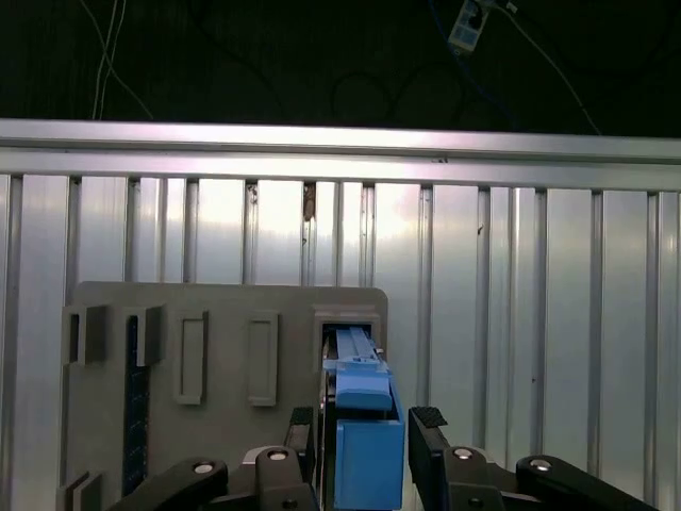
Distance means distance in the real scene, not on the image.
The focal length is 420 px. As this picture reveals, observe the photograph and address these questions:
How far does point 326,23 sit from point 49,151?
3.240ft

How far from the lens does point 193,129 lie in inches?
11.28

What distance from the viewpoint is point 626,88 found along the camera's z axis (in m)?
1.113

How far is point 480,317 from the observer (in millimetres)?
290

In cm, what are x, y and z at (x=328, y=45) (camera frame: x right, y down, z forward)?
(-2.5, -55.9, 109.3)

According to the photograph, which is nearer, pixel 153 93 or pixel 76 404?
pixel 76 404

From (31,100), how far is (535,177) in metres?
1.268

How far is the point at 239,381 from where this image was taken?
275 millimetres

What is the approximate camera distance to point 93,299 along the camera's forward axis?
274mm

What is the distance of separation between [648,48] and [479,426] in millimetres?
1301

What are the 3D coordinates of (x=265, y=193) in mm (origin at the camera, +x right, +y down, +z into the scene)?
(-49, -45, 287)

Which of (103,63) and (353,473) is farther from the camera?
(103,63)

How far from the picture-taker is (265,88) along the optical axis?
1.085m

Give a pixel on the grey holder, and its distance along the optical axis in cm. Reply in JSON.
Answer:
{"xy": [223, 320], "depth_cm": 27.5}

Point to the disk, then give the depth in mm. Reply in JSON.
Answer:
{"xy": [367, 448], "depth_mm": 125}

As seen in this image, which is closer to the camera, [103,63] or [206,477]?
[206,477]

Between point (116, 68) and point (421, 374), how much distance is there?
1.169m

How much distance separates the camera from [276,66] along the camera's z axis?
3.571 ft

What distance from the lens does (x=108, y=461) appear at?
0.898 ft
